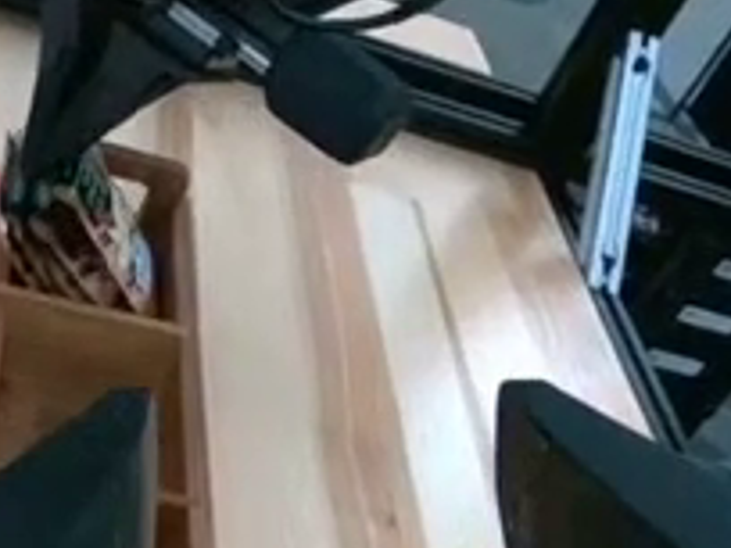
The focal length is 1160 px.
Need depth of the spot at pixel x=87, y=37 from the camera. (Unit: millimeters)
372 millimeters.
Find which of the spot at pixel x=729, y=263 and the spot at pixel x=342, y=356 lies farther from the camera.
The spot at pixel x=729, y=263.
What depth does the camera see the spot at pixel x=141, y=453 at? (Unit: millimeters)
92 millimeters.
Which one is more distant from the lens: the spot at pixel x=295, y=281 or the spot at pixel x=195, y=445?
The spot at pixel x=295, y=281.
